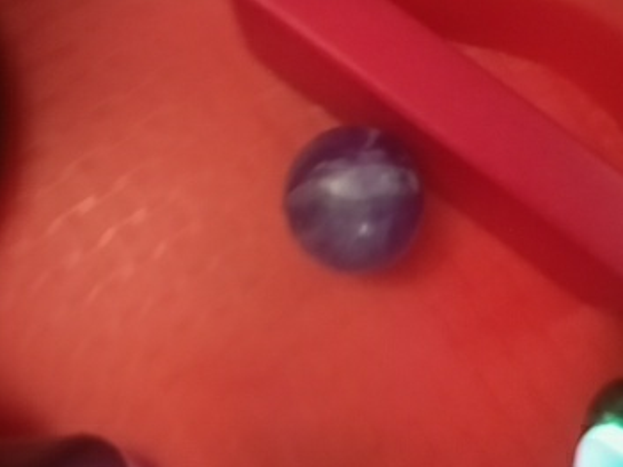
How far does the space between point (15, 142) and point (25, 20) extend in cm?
2.5

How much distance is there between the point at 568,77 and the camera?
11.2cm

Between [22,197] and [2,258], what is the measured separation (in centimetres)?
1.2

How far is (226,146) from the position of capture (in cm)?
11.5

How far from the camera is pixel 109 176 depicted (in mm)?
116

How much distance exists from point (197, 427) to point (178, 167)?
0.162ft

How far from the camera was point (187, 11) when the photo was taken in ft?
0.390

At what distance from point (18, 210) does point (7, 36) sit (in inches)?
1.39

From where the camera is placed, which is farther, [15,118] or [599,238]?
[15,118]

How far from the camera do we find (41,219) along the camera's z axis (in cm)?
11.6

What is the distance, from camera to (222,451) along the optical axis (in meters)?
0.109

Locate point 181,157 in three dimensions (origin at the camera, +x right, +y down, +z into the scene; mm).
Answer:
(-25, -15, 116)

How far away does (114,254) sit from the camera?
0.114 meters

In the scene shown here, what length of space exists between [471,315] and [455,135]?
3.7cm

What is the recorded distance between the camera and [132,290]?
113 millimetres

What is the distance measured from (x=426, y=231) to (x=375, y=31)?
0.038 metres

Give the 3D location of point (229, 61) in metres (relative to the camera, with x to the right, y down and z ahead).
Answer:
(-0.016, -0.034, 0.117)

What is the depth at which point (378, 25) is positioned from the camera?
94mm

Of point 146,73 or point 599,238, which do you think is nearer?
point 599,238

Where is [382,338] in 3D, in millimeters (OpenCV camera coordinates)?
(13, 20, 110)
